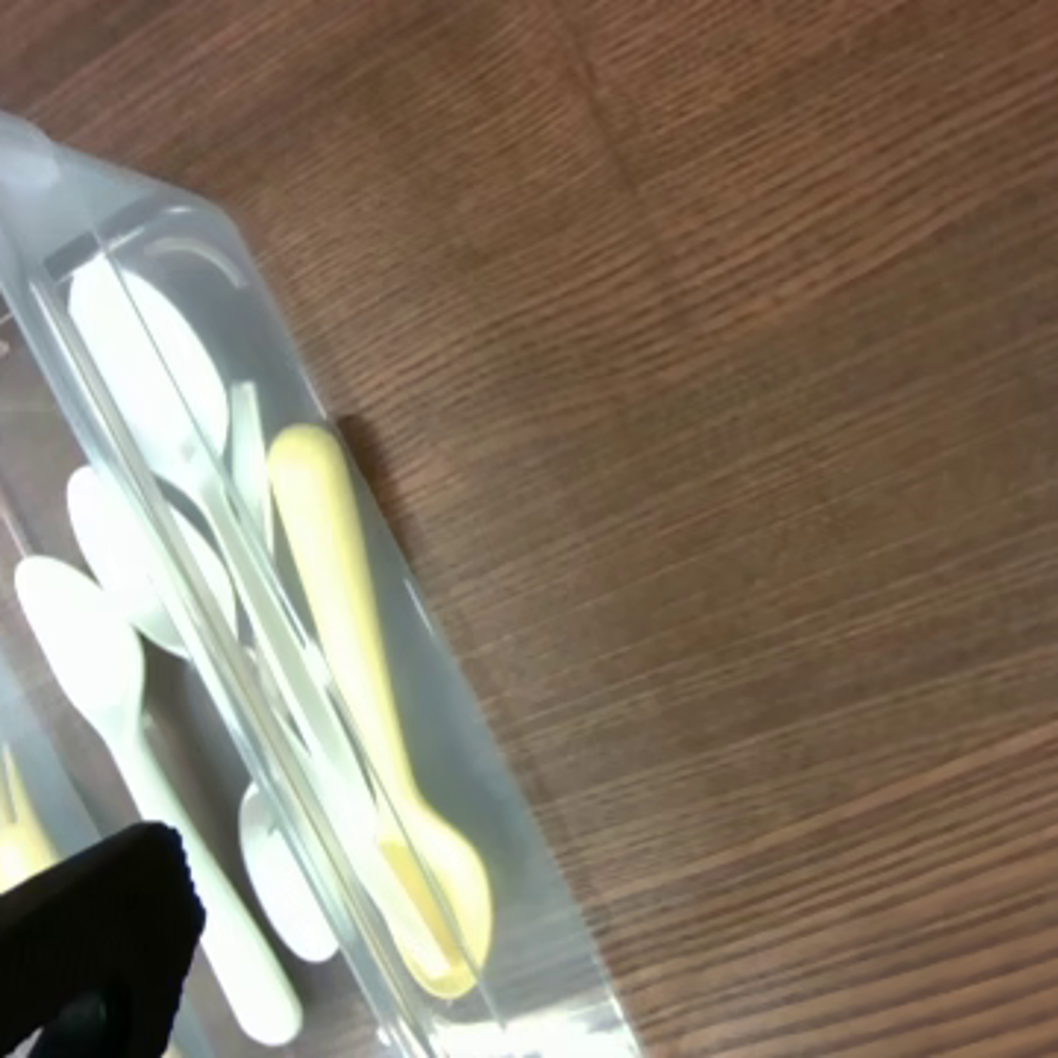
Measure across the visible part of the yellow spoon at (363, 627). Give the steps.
Real size ~ 15.7 cm
Opposite edges: (308, 428), (465, 991)
Apparent size = sqrt((465 - 308)**2 + (991 - 428)**2) = 584 px
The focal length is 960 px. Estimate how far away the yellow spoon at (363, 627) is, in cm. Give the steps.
Depth = focal length * real size / apparent size = 960 * 15.7 / 584 = 25.8 cm
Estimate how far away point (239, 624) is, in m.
0.26
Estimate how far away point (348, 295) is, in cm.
25.4
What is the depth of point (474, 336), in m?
0.25
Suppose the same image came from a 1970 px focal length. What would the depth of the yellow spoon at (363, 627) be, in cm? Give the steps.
Depth = focal length * real size / apparent size = 1970 * 15.7 / 584 = 53.0 cm
